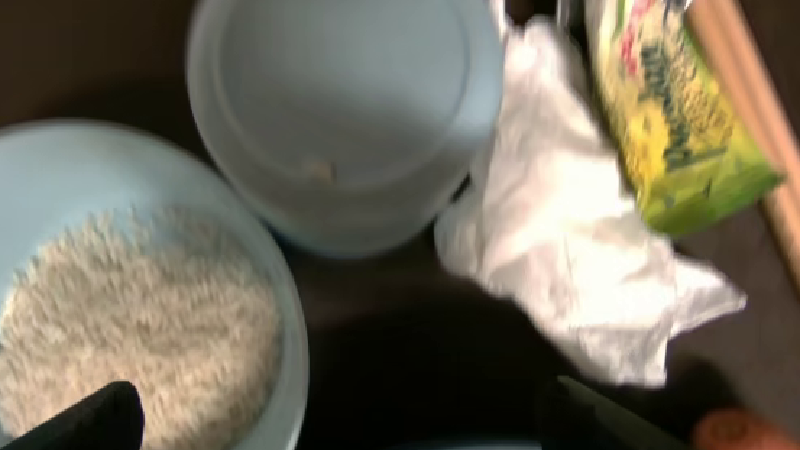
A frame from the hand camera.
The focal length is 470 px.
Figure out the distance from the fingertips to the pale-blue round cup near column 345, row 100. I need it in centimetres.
About 5.9 cm.
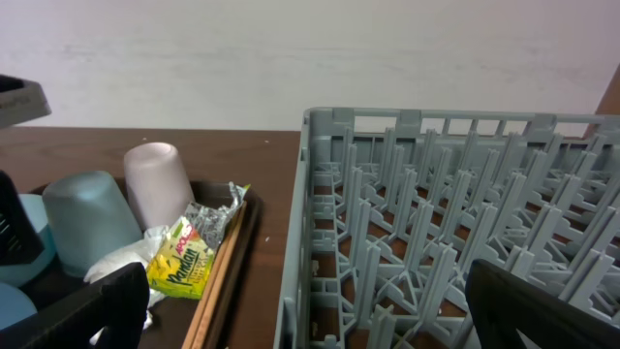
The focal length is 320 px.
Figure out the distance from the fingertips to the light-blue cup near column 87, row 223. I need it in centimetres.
About 27.1 cm.
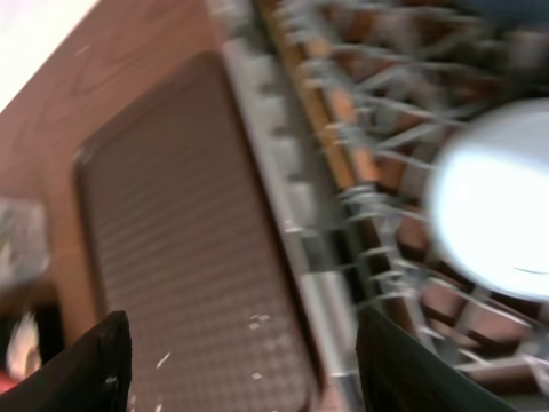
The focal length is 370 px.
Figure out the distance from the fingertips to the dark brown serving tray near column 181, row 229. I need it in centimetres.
About 35.6 cm.
